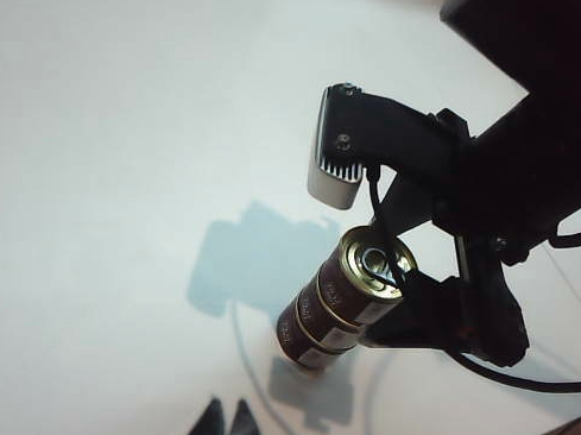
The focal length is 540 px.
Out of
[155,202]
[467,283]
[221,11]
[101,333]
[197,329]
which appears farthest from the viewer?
[221,11]

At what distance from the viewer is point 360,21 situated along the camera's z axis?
0.725 meters

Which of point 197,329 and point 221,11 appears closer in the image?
point 197,329

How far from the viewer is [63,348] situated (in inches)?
12.90

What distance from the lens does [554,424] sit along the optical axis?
1.506ft

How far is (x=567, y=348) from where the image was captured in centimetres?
52.0

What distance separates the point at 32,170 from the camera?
1.271 ft

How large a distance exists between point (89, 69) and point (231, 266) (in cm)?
21.9

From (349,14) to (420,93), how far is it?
0.149 m

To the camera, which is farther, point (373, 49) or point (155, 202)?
point (373, 49)

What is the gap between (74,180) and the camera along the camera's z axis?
1.304ft

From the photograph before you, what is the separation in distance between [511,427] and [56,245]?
37.2 centimetres

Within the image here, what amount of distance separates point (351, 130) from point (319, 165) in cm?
2.4

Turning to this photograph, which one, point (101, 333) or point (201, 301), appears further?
point (201, 301)

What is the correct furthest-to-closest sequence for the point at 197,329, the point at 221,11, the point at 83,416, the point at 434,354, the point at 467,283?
1. the point at 221,11
2. the point at 434,354
3. the point at 197,329
4. the point at 83,416
5. the point at 467,283

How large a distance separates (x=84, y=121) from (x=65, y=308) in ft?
0.538

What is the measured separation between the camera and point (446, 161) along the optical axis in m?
0.276

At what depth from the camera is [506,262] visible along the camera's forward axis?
27.2cm

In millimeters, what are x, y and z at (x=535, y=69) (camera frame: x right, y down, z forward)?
(98, -59, 217)

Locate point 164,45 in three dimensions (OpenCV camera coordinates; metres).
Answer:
(-0.124, -0.170, 0.528)

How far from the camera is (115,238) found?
38.5 cm

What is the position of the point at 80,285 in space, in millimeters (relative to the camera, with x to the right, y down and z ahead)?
(-138, 45, 354)

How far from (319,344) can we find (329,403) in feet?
0.165
